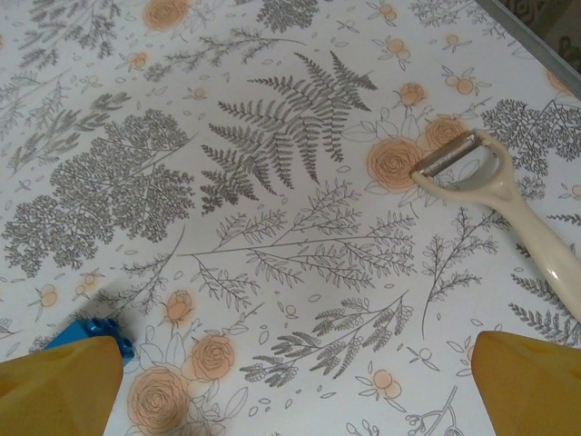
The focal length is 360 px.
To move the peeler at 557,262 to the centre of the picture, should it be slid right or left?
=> left
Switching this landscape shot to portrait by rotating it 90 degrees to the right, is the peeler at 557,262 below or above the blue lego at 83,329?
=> below
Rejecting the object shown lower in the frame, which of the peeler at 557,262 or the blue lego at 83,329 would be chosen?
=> the peeler
